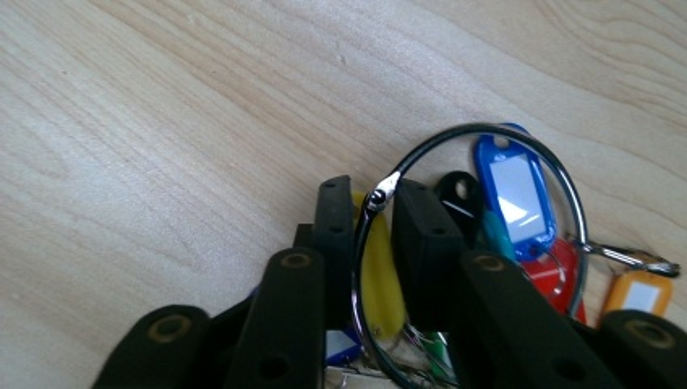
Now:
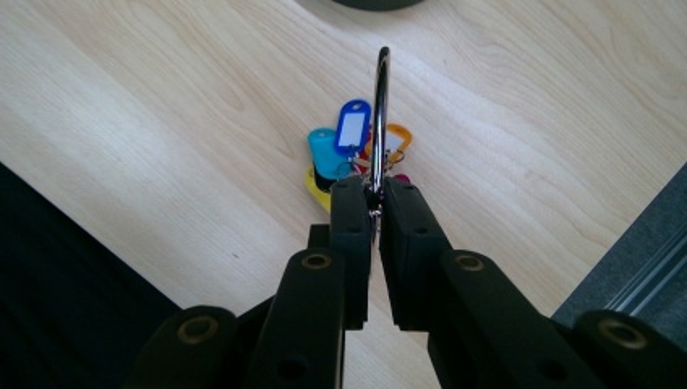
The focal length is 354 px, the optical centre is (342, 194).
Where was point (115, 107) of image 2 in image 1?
out of view
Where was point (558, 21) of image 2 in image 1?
out of view
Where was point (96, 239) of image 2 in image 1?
out of view
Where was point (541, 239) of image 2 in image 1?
out of view
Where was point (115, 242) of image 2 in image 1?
out of view
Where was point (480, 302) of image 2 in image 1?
on the gripper
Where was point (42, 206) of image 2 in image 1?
out of view
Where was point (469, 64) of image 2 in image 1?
[553, 22]
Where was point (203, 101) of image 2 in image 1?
out of view
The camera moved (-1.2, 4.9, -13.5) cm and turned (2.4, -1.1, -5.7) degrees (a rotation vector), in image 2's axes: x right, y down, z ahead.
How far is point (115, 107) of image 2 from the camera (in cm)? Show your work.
Same point in image 1: out of view, so can't triangulate
Estimated depth: about 23.9 cm
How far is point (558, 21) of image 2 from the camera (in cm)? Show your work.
Same point in image 1: out of view, so can't triangulate
Estimated depth: about 25.9 cm
